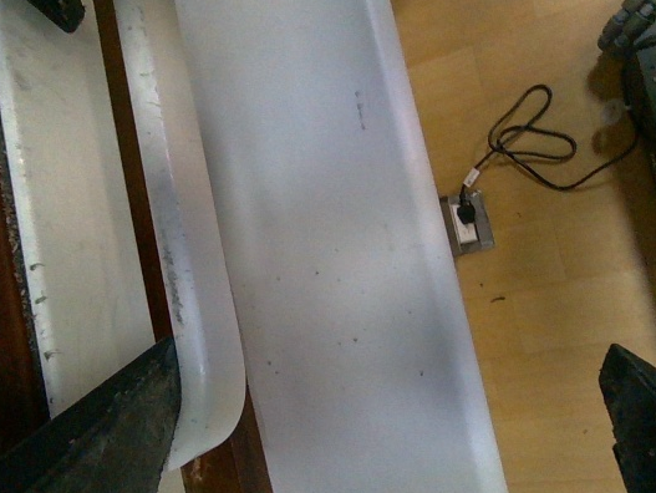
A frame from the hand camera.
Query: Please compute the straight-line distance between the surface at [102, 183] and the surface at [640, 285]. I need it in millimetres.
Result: 962 millimetres.
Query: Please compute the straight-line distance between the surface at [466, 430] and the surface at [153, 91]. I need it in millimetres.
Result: 205 millimetres.
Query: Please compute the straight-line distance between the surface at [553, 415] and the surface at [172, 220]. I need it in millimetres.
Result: 978 millimetres.
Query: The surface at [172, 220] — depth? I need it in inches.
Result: 4.1 inches.
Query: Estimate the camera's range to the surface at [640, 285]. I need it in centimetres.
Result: 85.4 centimetres.
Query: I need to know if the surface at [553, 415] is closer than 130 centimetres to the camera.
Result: Yes.
